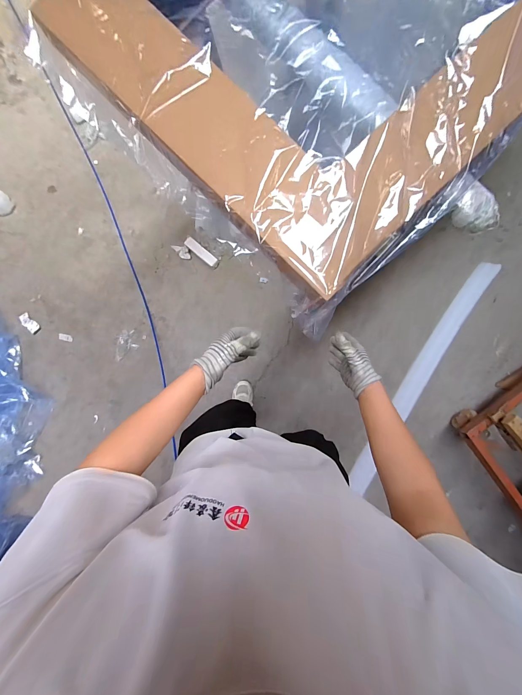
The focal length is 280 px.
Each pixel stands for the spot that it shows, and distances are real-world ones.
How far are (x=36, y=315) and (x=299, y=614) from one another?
5.666 feet

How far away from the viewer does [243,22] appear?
60.5cm

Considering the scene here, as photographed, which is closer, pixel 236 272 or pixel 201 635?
pixel 201 635

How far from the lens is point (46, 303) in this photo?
4.698 feet

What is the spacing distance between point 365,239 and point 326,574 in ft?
1.653

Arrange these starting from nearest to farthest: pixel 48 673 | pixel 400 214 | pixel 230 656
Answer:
pixel 48 673 → pixel 230 656 → pixel 400 214

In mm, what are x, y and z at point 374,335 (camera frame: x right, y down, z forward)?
(603, -64, 1484)

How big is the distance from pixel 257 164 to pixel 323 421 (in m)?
1.123

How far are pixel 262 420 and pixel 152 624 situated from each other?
1.254 meters

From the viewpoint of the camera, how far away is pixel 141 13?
0.536 meters

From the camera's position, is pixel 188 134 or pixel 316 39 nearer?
pixel 188 134

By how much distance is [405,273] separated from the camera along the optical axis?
4.830 ft

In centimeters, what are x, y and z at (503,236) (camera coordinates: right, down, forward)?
(127.8, -58.6, 147.6)

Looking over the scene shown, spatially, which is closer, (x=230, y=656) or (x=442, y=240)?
(x=230, y=656)

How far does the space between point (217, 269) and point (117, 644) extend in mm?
1415

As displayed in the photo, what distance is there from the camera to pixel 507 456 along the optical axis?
1286 mm

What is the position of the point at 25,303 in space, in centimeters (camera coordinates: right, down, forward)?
(-120.0, -22.2, 142.3)

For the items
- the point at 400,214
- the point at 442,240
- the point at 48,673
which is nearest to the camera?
the point at 48,673

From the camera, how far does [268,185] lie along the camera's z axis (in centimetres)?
52.6

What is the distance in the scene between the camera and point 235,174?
531 millimetres

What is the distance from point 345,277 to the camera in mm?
528

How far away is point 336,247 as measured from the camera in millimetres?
525

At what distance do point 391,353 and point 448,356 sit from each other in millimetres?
274
